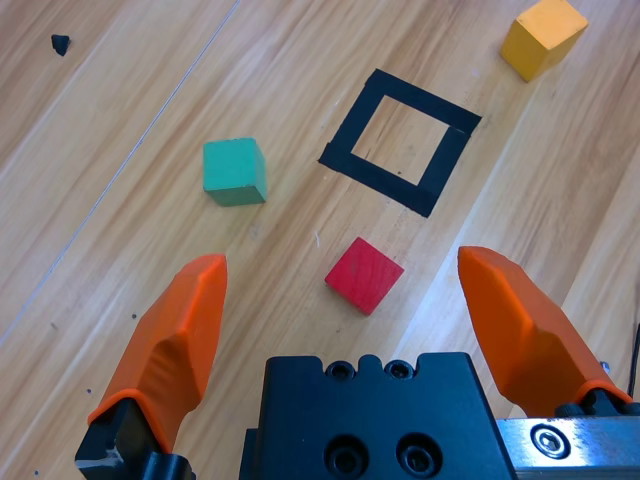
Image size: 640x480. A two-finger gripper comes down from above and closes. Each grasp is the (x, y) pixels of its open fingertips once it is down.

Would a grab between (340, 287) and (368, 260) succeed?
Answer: No

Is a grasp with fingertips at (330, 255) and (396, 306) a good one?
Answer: Yes

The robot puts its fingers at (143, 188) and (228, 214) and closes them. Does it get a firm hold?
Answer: No

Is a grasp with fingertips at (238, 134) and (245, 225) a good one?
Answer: Yes

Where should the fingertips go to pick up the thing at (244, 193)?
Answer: [[201, 184], [280, 171]]

